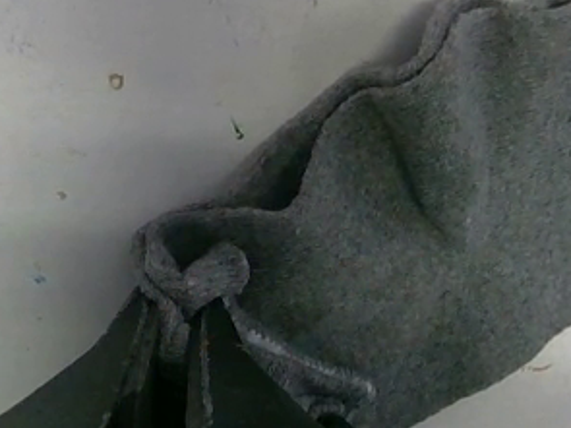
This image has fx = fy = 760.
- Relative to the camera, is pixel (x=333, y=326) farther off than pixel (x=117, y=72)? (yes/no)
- yes
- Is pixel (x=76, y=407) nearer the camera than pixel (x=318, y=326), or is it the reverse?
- pixel (x=76, y=407)
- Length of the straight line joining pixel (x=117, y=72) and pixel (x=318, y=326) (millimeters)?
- about 73 millimetres
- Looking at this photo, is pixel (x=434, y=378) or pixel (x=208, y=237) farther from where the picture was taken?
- pixel (x=434, y=378)
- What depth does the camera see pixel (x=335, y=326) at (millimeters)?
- about 173 millimetres
